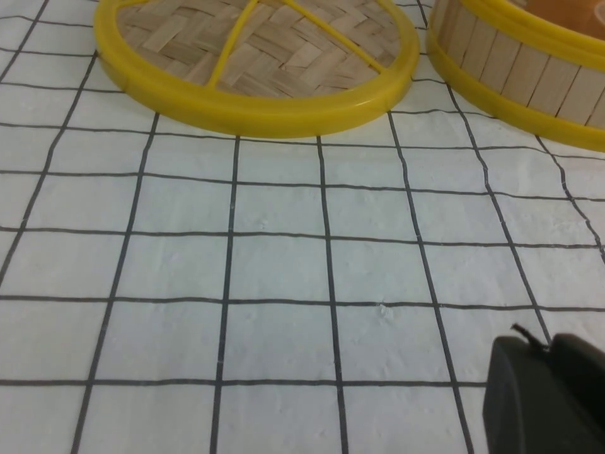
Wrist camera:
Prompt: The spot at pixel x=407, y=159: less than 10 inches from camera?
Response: No.

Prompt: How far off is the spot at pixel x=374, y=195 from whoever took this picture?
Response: 12.6 inches.

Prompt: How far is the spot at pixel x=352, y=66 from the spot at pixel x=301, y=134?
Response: 2.4 inches.

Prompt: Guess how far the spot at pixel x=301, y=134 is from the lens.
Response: 13.8 inches.

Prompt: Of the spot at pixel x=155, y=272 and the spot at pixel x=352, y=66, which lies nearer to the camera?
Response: The spot at pixel x=155, y=272.

